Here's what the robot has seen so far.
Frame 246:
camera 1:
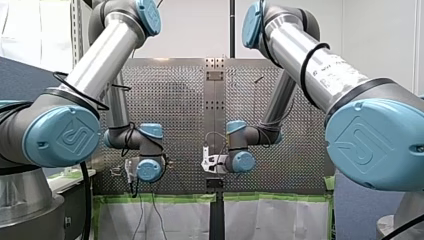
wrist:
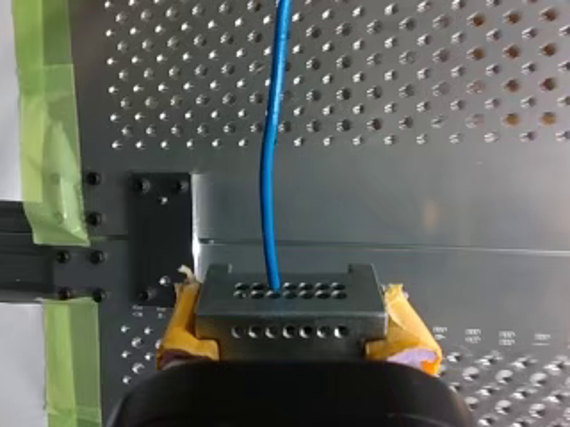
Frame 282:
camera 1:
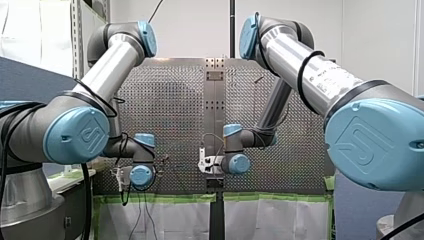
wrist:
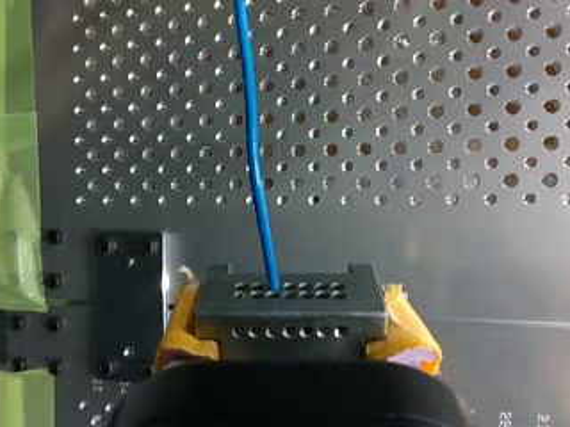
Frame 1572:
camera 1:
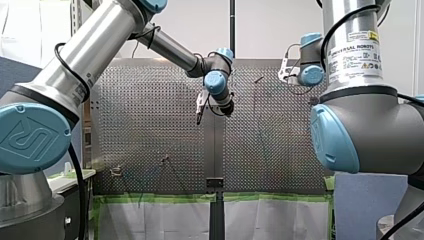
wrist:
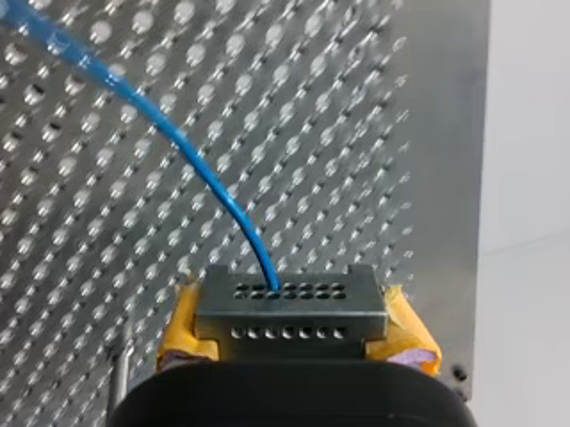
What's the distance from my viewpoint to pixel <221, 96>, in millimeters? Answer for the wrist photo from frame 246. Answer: 373 mm
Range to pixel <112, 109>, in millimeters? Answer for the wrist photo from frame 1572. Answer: 274 mm
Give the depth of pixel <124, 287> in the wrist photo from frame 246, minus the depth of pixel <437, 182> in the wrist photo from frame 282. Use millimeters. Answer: 94 mm
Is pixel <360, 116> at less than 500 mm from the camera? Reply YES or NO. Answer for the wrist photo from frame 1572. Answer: YES
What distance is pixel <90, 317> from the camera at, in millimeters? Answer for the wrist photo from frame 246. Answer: 415 mm
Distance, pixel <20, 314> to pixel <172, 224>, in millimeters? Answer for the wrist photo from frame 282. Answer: 132 mm
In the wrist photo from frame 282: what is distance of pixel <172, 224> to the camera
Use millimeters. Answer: 348 mm
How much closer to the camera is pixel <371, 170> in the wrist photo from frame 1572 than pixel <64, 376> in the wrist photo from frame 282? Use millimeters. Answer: 49 mm
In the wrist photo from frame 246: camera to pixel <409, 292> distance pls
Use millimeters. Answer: 350 mm
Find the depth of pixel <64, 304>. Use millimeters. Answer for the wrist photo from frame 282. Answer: 368 mm
